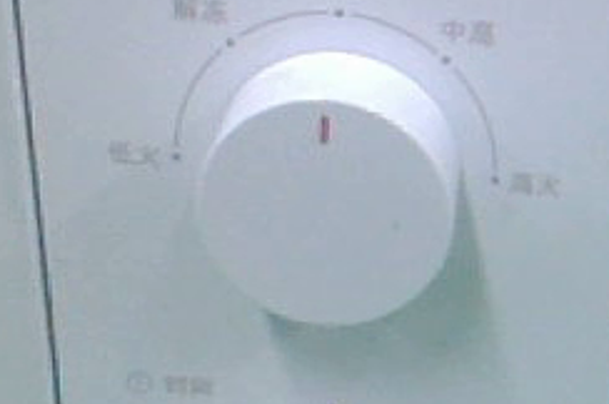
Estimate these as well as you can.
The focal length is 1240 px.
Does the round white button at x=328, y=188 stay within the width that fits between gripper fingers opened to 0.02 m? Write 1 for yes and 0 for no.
0
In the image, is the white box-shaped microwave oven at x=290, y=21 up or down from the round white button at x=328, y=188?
up
